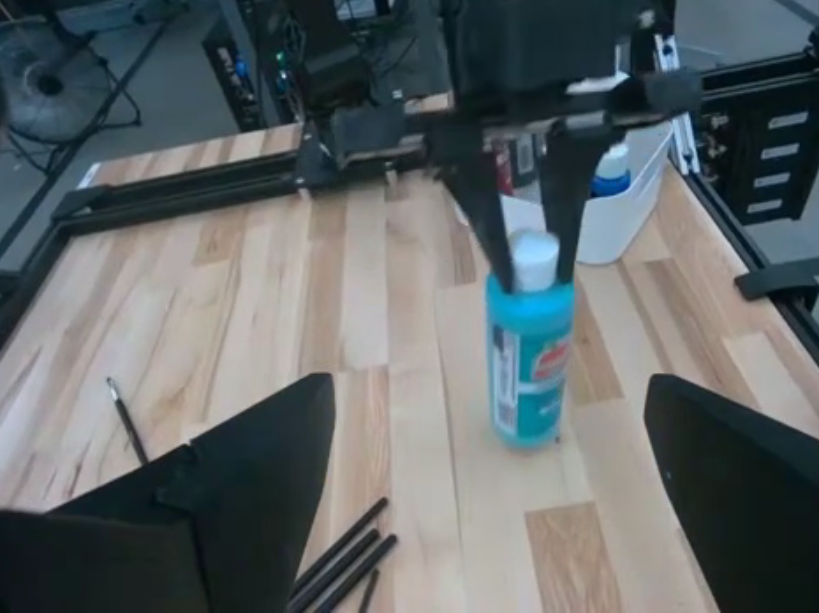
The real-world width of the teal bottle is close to 0.047 meters.
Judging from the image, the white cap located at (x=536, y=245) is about 0.032 meters long.
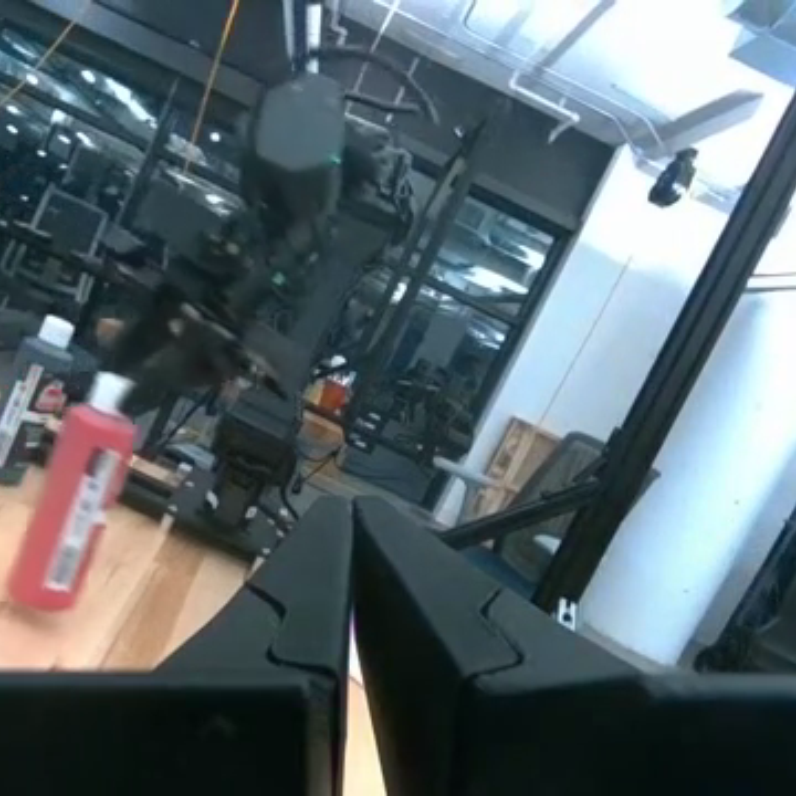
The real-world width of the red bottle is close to 0.045 meters.
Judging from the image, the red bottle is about 0.164 meters long.
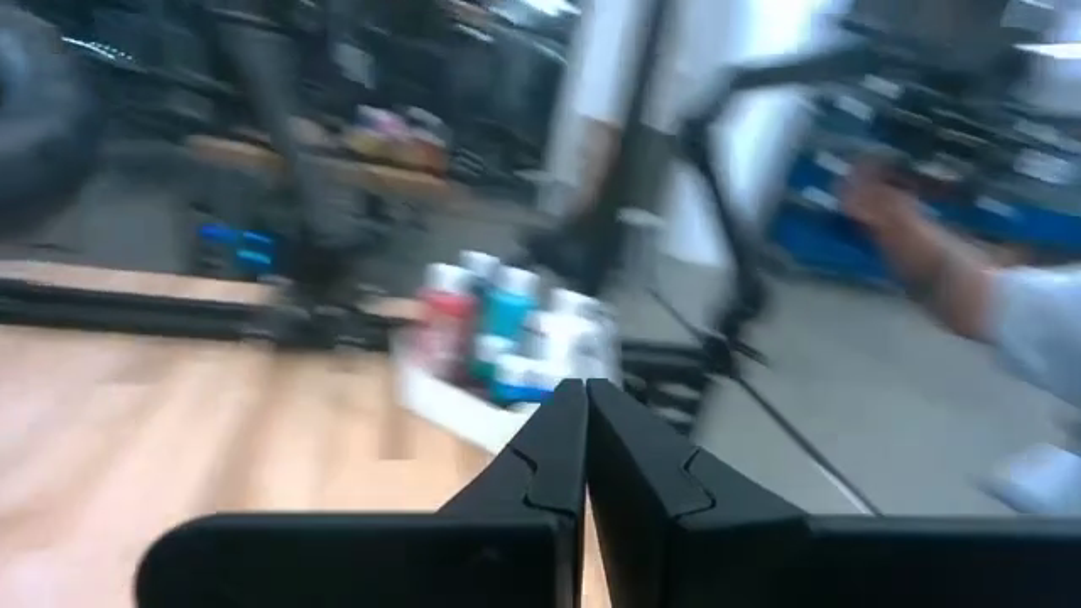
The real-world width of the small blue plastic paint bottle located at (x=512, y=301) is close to 0.052 meters.
